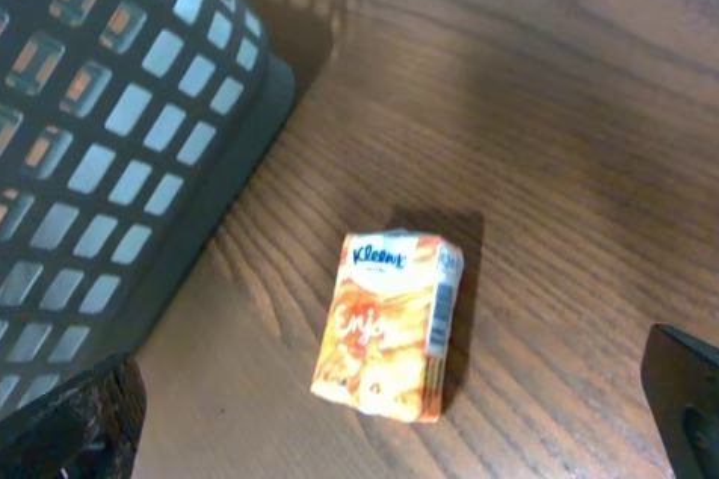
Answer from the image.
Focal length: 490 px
Input: What's the grasp width for the crinkled packet (cm)?
Output: 5 cm.
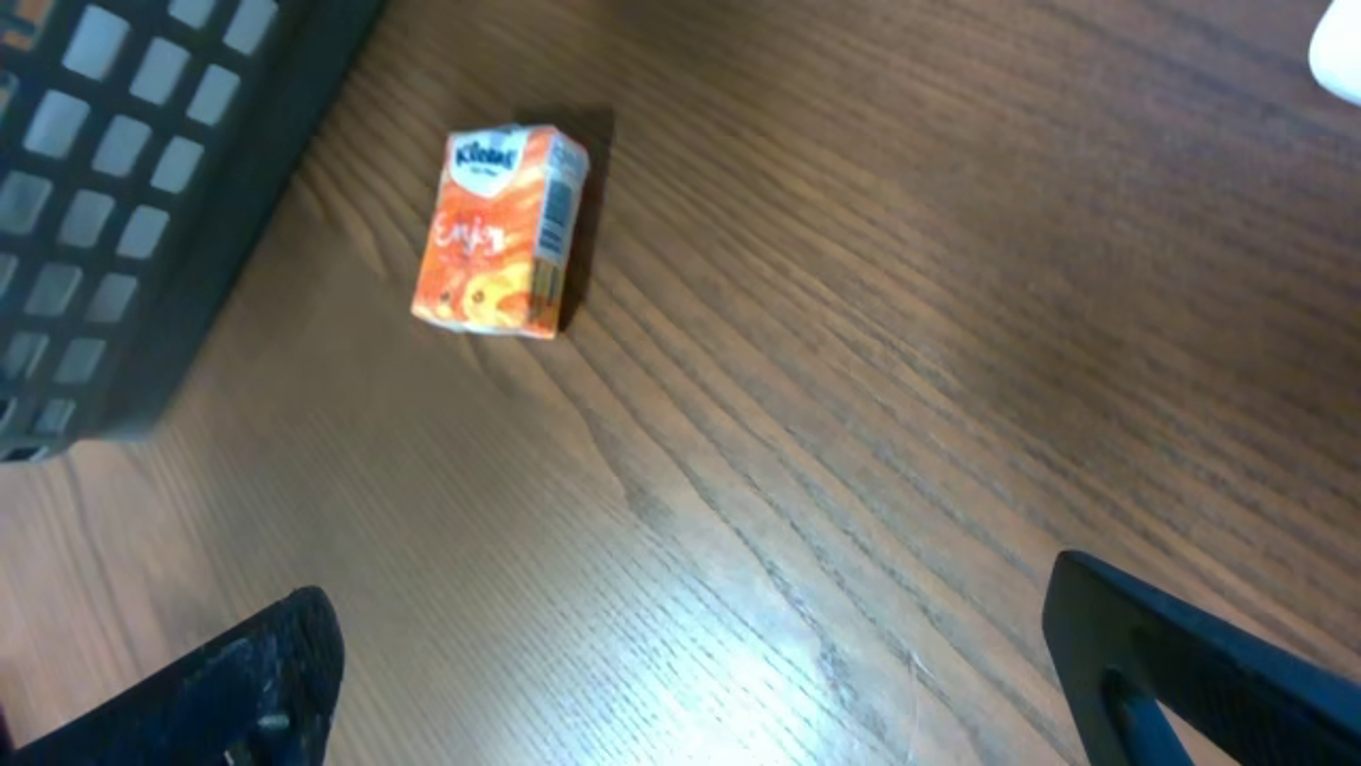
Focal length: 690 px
Input: What's the grasp width for the small orange packet (cm)?
Output: 5 cm.
